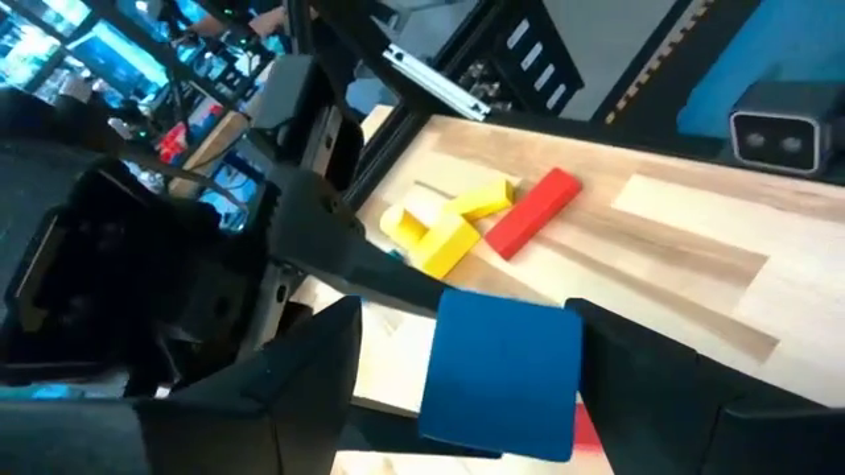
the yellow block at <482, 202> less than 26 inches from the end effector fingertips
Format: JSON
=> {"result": true}
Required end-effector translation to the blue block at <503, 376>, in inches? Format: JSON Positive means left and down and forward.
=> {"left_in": -0.2, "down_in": 0.0, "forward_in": -0.9}
